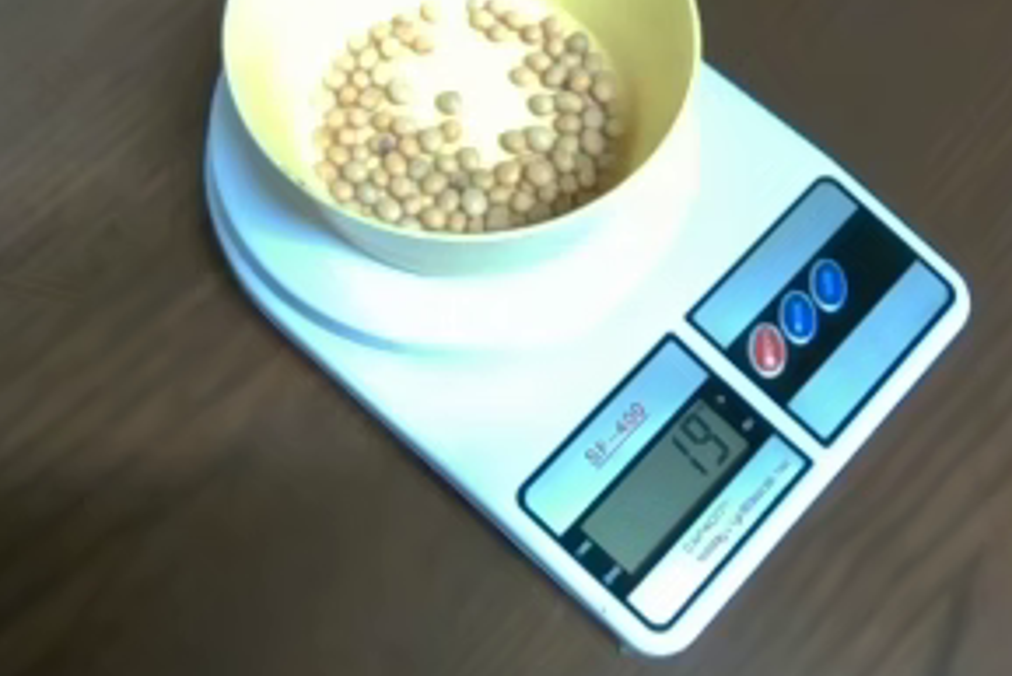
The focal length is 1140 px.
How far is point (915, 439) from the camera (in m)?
0.341
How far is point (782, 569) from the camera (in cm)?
32.6
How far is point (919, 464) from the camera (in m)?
0.338
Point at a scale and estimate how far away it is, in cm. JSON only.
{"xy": [639, 387], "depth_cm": 32.0}
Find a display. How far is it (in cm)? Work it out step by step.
Position in the image: (698, 450)
Edge pixels: (606, 548), (722, 422)
Span in the image = sqrt((722 - 606)^2 + (548 - 422)^2) = 171 px
Actual span: about 4.9 cm
Depth = focal length * actual span / span in the image = 1140 * 4.9 / 171 = 32.7 cm
